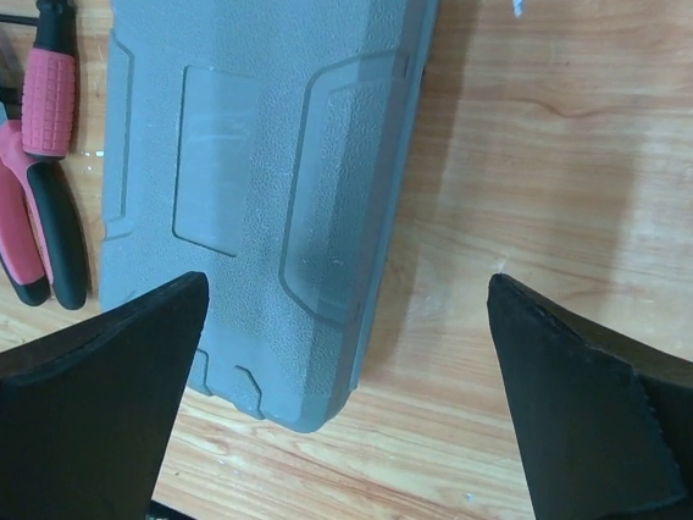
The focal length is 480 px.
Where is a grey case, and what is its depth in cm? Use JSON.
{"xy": [267, 53], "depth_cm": 15.6}
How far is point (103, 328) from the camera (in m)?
0.098
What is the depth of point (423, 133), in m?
0.190
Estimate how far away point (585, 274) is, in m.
0.178
